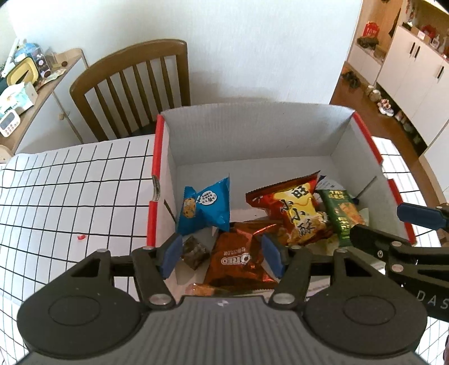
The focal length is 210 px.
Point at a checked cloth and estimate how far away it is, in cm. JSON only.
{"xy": [70, 185], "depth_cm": 31.7}
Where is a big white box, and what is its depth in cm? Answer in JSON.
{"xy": [252, 131], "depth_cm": 28.7}
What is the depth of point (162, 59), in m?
0.671
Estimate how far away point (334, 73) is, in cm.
91.1
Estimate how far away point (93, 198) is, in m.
0.303
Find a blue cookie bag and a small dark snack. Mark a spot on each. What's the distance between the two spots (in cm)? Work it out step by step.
Blue cookie bag: pixel (204, 207), depth: about 24.2 cm
Small dark snack: pixel (194, 252), depth: about 23.9 cm
Gap across the image: about 5.5 cm
Depth gap = 24.2 - 23.9 = 0.3 cm
Straight-line distance = sqrt(gap across the image^2 + depth gap^2) = sqrt(5.5^2 + 0.3^2) = 5.5 cm
